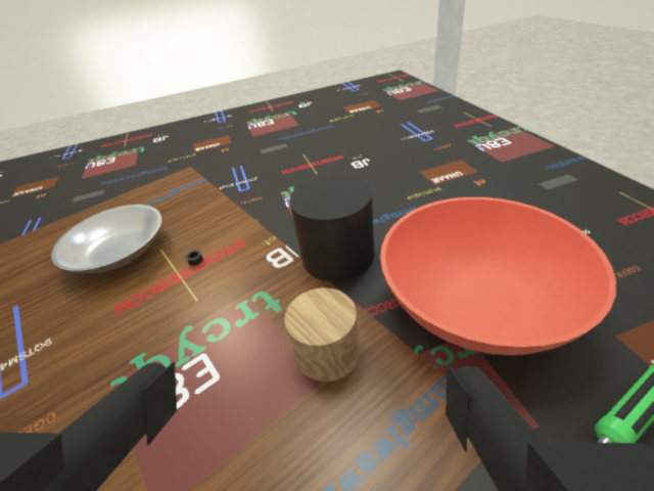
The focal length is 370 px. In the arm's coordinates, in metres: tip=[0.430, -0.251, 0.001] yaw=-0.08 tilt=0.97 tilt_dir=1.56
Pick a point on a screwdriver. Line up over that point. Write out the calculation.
Screwdriver: at (629, 411)
Going straight down, the gripper lands at: (335, 479)
Error right in the picture ≈ 0.144 m
Error up in the picture ≈ 0.023 m
Picture right, in the arm's axes = (cos(yaw), sin(yaw)) = (cos(-0.08), sin(-0.08)) = (0.997, -0.080)
Picture up, in the arm's axes = (-sin(yaw), cos(yaw)) = (0.080, 0.997)
Move = error right × picture right + error up × picture up = 0.144 × (0.997, -0.080) + 0.023 × (0.080, 0.997) = (0.145, 0.011) m
New position = tip + move = (0.430, -0.251) + (0.145, 0.011) = (0.575, -0.240) m
Length of the move = √(0.145² + 0.011²) = 0.145 m
Already lined up (within 0.02 m)? 0.145 ≥ 0.02, so no
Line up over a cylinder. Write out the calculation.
Cylinder: at (323, 333)
Going straight down, the gripper lands at: (335, 479)
Error right in the picture ≈ -0.004 m
Error up in the picture ≈ 0.059 m
Picture right, in the arm's axes = (cos(yaw), sin(yaw)) = (cos(-0.08), sin(-0.08)) = (0.997, -0.080)
Picture up, in the arm's axes = (-sin(yaw), cos(yaw)) = (0.080, 0.997)
Move = error right × picture right + error up × picture up = -0.004 × (0.997, -0.080) + 0.059 × (0.080, 0.997) = (0.001, 0.059) m
New position = tip + move = (0.430, -0.251) + (0.001, 0.059) = (0.431, -0.192) m
Length of the move = √(0.001² + 0.059²) = 0.059 m
Already lined up (within 0.02 m)? 0.059 ≥ 0.02, so no
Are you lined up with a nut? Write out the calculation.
Nut: at (194, 258)
Going straight down, the gripper lands at: (335, 479)
Error right in the picture ≈ -0.123 m
Error up in the picture ≈ 0.167 m
Picture right, in the arm's axes = (cos(yaw), sin(yaw)) = (cos(-0.08), sin(-0.08)) = (0.997, -0.080)
Picture up, in the arm's axes = (-sin(yaw), cos(yaw)) = (0.080, 0.997)
Move = error right × picture right + error up × picture up = -0.123 × (0.997, -0.080) + 0.167 × (0.080, 0.997) = (-0.109, 0.176) m
New position = tip + move = (0.430, -0.251) + (-0.109, 0.176) = (0.321, -0.075) m
Length of the move = √((-0.109)² + 0.176²) = 0.207 m
Lined up (within 0.02 m)? 0.207 ≥ 0.02, so no
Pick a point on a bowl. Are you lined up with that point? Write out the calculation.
Bowl: at (497, 275)
Going straight down, the gripper lands at: (335, 479)
Error right in the picture ≈ 0.117 m
Error up in the picture ≈ 0.128 m
Picture right, in the arm's axes = (cos(yaw), sin(yaw)) = (cos(-0.08), sin(-0.08)) = (0.997, -0.080)
Picture up, in the arm's axes = (-sin(yaw), cos(yaw)) = (0.080, 0.997)
Move = error right × picture right + error up × picture up = 0.117 × (0.997, -0.080) + 0.128 × (0.080, 0.997) = (0.127, 0.118) m
New position = tip + move = (0.430, -0.251) + (0.127, 0.118) = (0.557, -0.133) m
Length of the move = √(0.127² + 0.118²) = 0.173 m
Lined up (within 0.02 m)? 0.173 ≥ 0.02, so no
